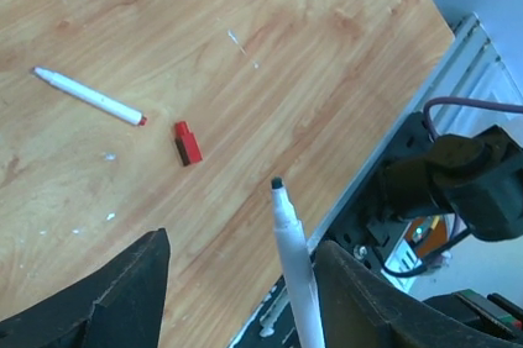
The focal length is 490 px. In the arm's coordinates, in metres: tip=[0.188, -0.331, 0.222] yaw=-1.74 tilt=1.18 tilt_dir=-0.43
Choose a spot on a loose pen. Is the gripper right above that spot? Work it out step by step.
Loose pen: at (88, 96)
Spot straight below the gripper: (76, 267)
Gap right in the picture: about -0.006 m (measured parallel to the ground, though from here the point appears right of the landing spot)
Gap up in the picture: about 0.118 m
Picture right, in the arm's axes = (cos(yaw), sin(yaw)) = (cos(-1.74), sin(-1.74)) = (-0.168, -0.986)
Picture up, in the arm's axes = (-sin(yaw), cos(yaw)) = (0.986, -0.168)
Move = gap right * picture right + gap up * picture up = -0.006 * (-0.168, -0.986) + 0.118 * (0.986, -0.168) = (0.117, -0.014) m
Target = tip + move = (0.188, -0.331) + (0.117, -0.014) = (0.305, -0.345) m
Distance to move = sqrt(0.117^2 + (-0.014)^2) = 0.118 m
Lined up (within 0.02 m)? 0.118 >= 0.02, so no
